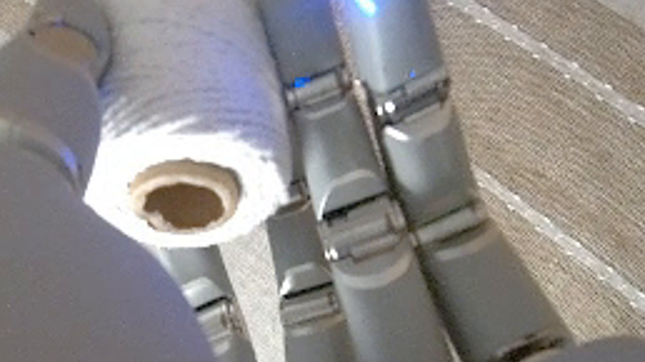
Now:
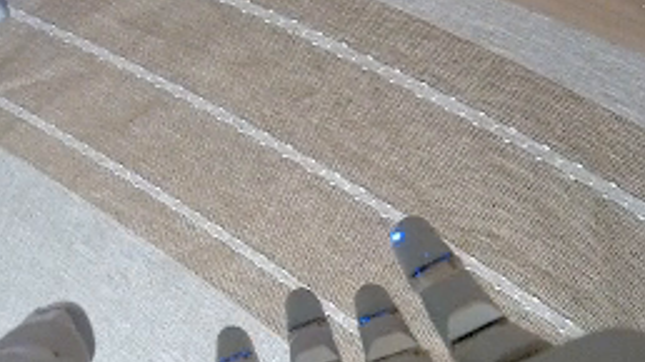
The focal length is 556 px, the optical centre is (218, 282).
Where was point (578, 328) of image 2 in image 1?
[620, 276]
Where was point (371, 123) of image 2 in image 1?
hidden
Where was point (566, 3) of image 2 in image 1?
out of view
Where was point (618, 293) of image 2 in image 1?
out of view
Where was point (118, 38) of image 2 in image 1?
out of view
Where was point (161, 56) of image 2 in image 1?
out of view
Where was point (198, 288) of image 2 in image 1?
hidden
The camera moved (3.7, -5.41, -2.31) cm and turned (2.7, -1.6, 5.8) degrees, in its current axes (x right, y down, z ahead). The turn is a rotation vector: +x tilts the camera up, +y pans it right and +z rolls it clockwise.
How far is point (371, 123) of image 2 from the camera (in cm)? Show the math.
Same point in image 1: hidden, so can't triangulate
Depth by eye ≈ 55.8 cm
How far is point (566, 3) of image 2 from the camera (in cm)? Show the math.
Same point in image 1: out of view, so can't triangulate
Depth by eye ≈ 45.6 cm
